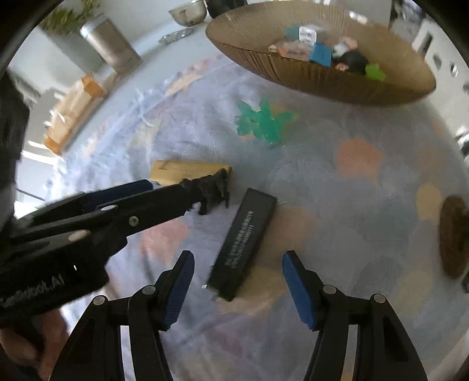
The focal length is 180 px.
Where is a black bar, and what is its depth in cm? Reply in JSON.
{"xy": [243, 243], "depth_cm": 12.3}
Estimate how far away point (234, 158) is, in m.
0.151
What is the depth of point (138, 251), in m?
0.151
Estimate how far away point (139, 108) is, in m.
0.207
